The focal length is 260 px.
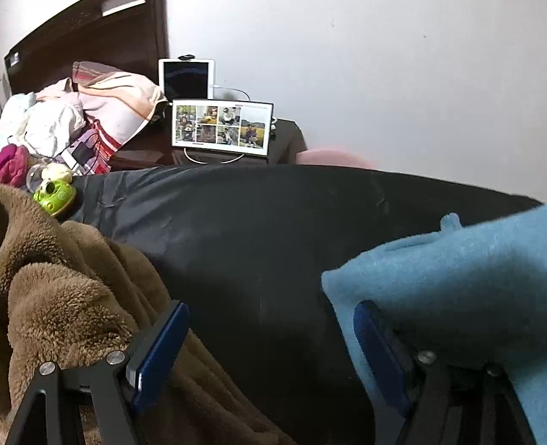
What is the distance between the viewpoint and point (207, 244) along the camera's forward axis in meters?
0.26

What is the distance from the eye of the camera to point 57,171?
31.0 cm

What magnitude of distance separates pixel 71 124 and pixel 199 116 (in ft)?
2.13

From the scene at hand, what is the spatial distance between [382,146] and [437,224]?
2.041 feet

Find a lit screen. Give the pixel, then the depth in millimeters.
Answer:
(223, 127), 680 millimeters

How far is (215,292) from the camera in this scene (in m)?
0.23

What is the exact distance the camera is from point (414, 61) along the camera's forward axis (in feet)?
1.99

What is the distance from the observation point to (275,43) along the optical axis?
27.81 inches

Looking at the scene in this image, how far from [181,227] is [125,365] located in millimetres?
221

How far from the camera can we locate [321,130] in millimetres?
884

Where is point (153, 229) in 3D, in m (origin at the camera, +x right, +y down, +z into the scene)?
(-0.133, 0.007, 0.272)

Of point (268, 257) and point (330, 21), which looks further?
point (330, 21)

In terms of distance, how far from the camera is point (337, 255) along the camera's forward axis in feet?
0.87

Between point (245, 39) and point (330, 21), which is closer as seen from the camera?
point (330, 21)

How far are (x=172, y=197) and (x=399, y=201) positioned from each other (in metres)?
0.29

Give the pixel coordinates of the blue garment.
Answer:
(490, 284)

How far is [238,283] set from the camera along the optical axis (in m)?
0.23

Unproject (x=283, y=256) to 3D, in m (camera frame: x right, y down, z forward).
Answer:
(0.009, 0.033, 0.259)

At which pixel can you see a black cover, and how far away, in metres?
(254, 221), 0.289 metres

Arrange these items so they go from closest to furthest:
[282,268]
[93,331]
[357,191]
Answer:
1. [93,331]
2. [282,268]
3. [357,191]
